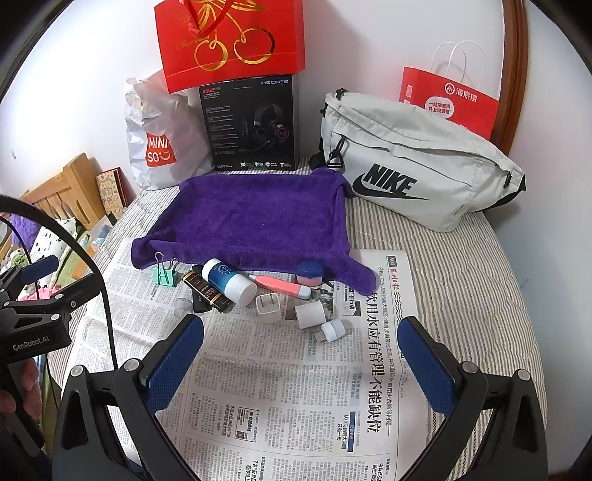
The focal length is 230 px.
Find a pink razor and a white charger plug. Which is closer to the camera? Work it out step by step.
Pink razor: at (281, 286), depth ≈ 29.8 cm
White charger plug: at (267, 306), depth ≈ 26.0 cm
Comparison: 26.0 < 29.8
Closer: white charger plug
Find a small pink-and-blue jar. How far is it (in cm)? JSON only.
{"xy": [310, 273], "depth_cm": 28.5}
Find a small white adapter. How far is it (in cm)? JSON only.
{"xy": [332, 329], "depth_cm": 24.6}
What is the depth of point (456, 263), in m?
0.326
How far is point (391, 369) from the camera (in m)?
0.219
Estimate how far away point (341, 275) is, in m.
0.302
